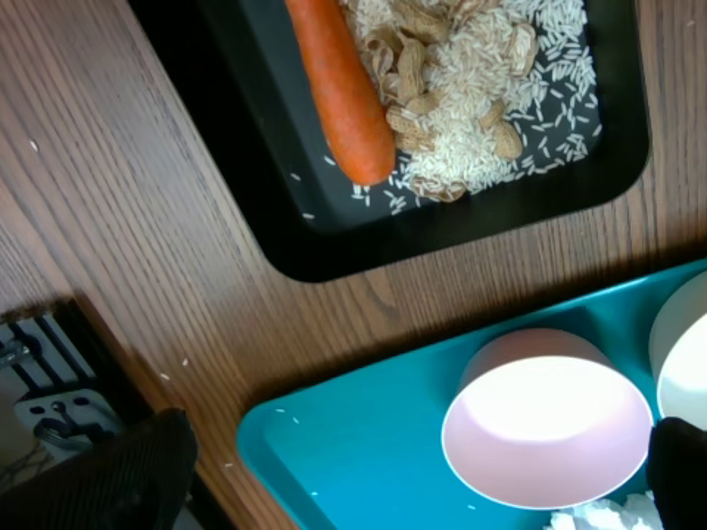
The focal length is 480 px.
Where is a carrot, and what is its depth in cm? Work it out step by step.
Location: (351, 111)
Edge pixels: (314, 97), (369, 78)
Apparent size = sqrt((369 - 314)^2 + (97 - 78)^2) = 58 px
Actual size ≈ 2.6 cm
Distance from the camera = focal length * actual size / apparent size = 480 * 2.6 / 58 = 21.5 cm
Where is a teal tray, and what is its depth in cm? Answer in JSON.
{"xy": [340, 440], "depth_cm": 34.9}
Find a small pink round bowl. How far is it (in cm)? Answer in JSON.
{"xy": [547, 420], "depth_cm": 32.2}
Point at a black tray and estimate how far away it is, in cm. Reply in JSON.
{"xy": [233, 65], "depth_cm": 23.2}
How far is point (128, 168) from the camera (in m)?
0.264
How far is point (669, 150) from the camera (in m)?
0.243
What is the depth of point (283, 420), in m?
0.343
